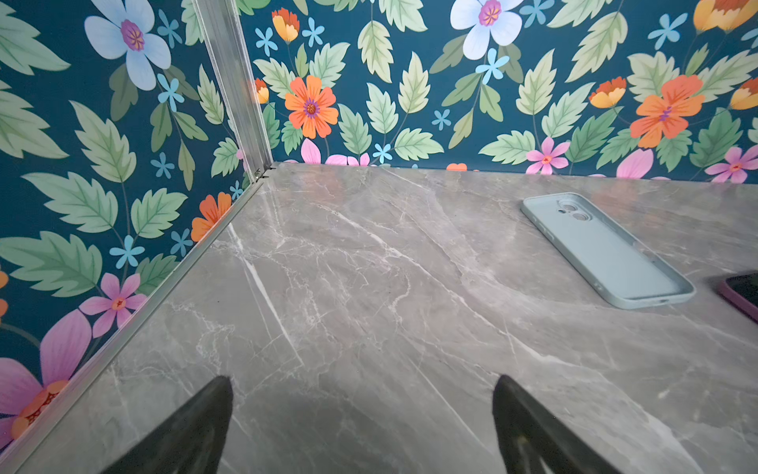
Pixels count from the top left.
<question>The light blue case located at (630, 275) sideways from the fingers: how far?</question>
<answer>Right by 0.261 m</answer>
<question>How far must I push the gripper forward so the fingertips line up with the light blue case located at (630, 275)?</question>
<answer>Approx. 0.148 m</answer>
